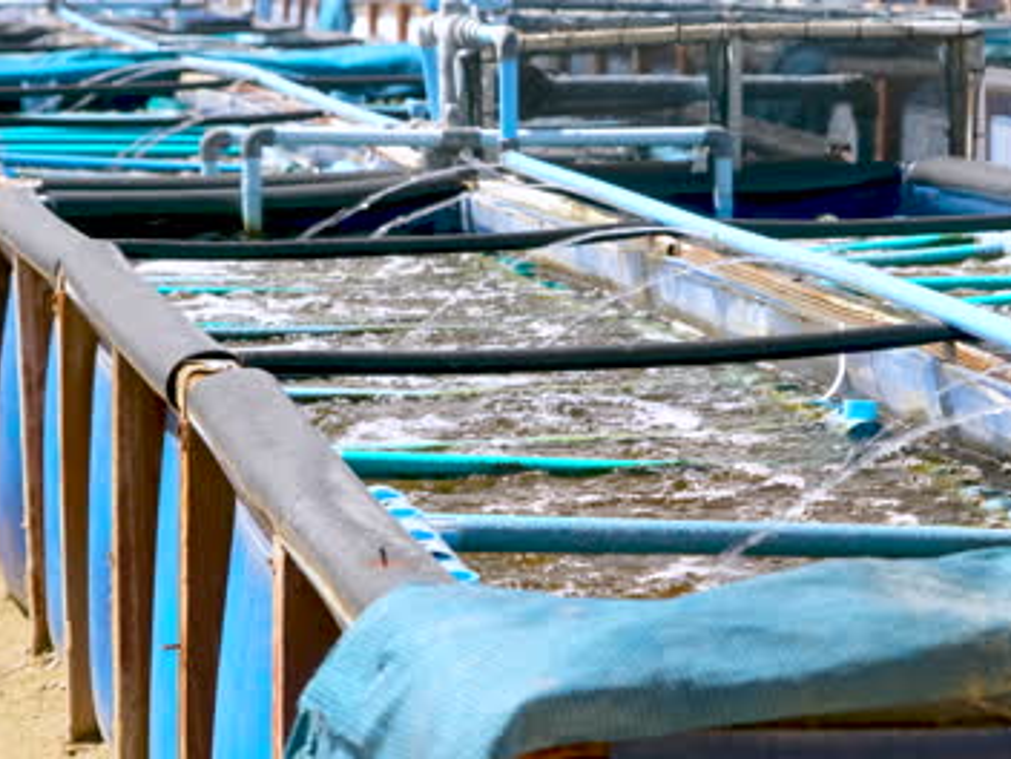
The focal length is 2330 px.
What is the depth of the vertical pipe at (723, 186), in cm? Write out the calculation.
Edges: (722, 155), (723, 218)
Actual size ≈ 25.0 cm
Size in pixels = √((723 − 722)² + (218 − 155)²) = 63 px
Distance = focal length × actual size / size in pixels = 2330 × 25.0 / 63 = 924.6 cm
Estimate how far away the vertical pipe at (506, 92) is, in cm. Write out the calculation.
Edges: (508, 56), (508, 141)
Actual size ≈ 33.4 cm
Size in pixels = 141 − 56 = 85 px
Distance = focal length × actual size / size in pixels = 2330 × 33.4 / 85 = 915.6 cm
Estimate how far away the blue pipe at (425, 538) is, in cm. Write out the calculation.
Edges: (378, 485), (475, 582)
Actual size ≈ 25.0 cm
Size in pixels = √((475 − 378)² + (582 − 485)²) = 137 px
Distance = focal length × actual size / size in pixels = 2330 × 25.0 / 137 = 425.2 cm
